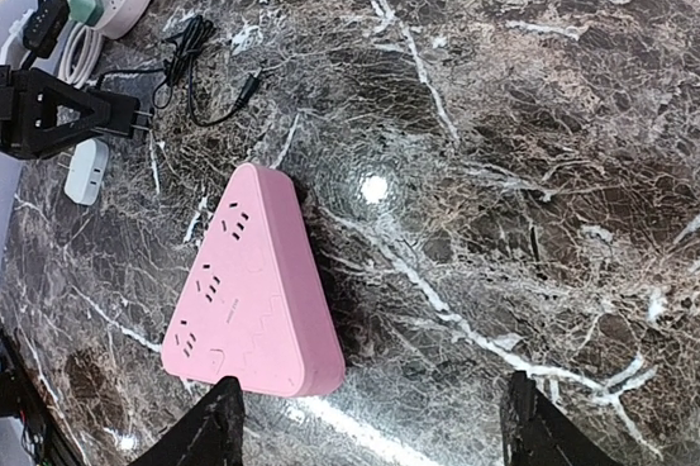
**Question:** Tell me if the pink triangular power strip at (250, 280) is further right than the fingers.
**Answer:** No.

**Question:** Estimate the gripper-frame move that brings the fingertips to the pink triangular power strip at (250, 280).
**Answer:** 6.4 centimetres left, then 5.4 centimetres down, then 11.1 centimetres forward.

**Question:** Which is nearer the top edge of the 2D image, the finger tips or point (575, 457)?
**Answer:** The finger tips.

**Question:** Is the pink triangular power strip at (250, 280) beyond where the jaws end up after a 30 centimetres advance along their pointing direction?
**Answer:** No.

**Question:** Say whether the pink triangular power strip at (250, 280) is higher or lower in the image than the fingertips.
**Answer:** Higher.

